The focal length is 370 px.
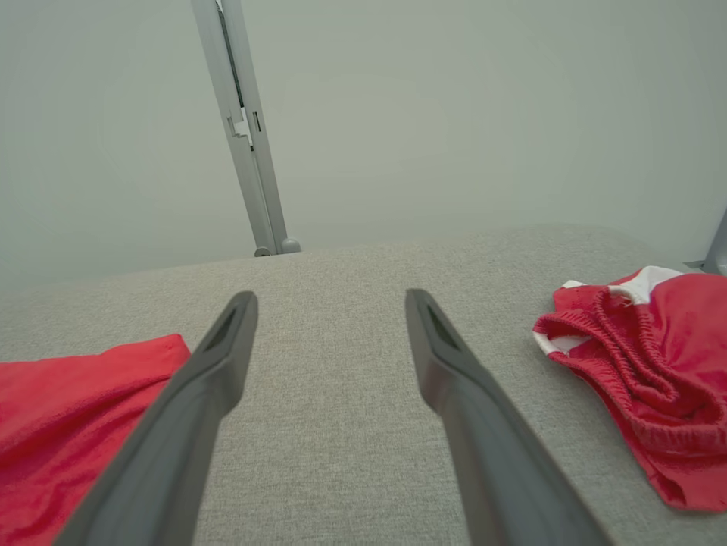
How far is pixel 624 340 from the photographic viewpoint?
25.3 cm

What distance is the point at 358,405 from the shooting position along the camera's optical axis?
25.6 cm

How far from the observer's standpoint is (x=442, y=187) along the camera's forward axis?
30.30 inches

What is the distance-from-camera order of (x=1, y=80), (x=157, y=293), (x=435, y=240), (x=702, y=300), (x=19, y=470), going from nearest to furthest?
(x=19, y=470), (x=702, y=300), (x=157, y=293), (x=435, y=240), (x=1, y=80)

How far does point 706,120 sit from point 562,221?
29.5 cm

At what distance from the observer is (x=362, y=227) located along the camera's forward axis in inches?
31.51

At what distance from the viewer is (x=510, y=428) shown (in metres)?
0.071

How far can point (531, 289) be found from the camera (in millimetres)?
365

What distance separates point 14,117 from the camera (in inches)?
24.07

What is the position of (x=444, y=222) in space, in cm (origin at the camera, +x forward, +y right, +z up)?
(80.8, 16.6, 10.4)

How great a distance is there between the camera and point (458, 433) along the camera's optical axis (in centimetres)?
7.6

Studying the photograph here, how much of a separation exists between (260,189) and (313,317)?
477 mm

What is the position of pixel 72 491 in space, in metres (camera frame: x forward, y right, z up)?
(0.188, -0.162, -0.123)

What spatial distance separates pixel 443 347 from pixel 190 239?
78.4 cm

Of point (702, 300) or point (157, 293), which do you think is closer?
point (702, 300)

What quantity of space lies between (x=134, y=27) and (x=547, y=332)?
0.743 metres

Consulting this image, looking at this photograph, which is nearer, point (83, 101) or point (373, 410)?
point (373, 410)

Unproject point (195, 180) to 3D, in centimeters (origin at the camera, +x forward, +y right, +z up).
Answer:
(70.7, -33.1, 18.4)

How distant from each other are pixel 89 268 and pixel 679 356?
96.6 cm

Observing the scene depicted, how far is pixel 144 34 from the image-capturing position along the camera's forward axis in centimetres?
58.0

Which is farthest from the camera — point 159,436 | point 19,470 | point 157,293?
point 157,293

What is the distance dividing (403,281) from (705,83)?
0.734m

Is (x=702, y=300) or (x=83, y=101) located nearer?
(x=702, y=300)
